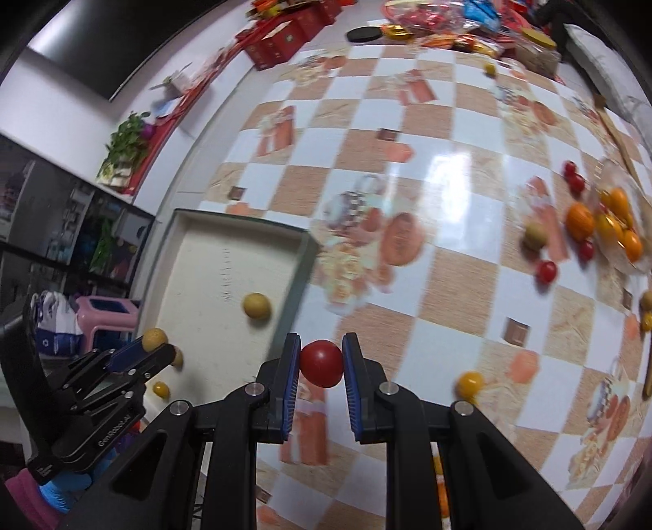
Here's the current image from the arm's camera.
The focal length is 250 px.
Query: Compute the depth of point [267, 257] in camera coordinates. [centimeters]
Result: It's 25.9 cm away.
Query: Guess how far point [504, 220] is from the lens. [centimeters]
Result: It's roughly 18.5 cm from the lens.
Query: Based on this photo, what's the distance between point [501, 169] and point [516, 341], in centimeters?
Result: I get 17.2 cm.
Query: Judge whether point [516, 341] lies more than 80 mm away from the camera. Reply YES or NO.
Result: YES.
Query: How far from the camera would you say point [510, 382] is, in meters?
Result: Somewhere near 0.153 m.
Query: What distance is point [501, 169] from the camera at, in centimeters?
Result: 19.3 cm from the camera.
